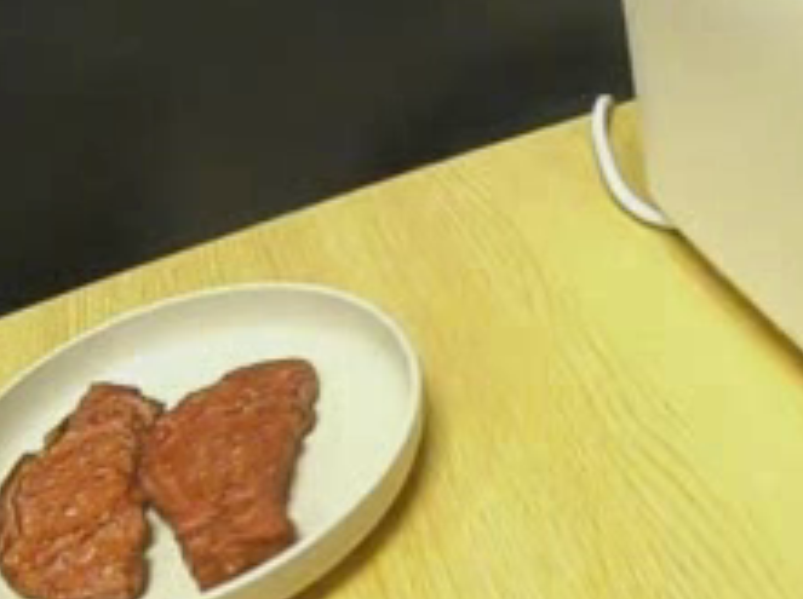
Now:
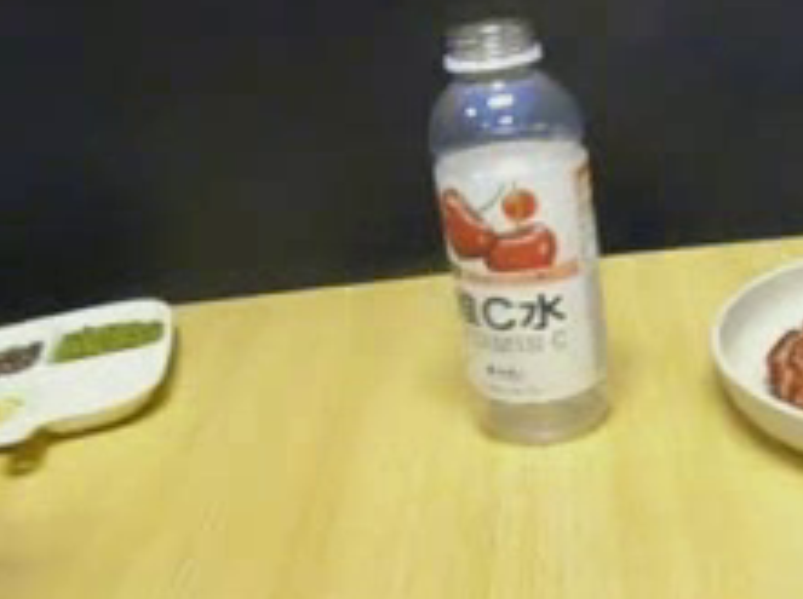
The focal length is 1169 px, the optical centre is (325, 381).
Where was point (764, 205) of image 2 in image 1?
[82, 232]
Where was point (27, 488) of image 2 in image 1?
out of view
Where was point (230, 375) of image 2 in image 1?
out of view
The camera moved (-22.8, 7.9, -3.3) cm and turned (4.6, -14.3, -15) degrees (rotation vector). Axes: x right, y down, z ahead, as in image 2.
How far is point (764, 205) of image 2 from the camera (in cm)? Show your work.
Match in image 1: (82, 232)
Lens distortion: too large to triangulate
Depth by eye ~ 71.0 cm
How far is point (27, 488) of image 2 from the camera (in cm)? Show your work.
Match in image 1: out of view, so can't triangulate
Depth by eye ~ 56.6 cm
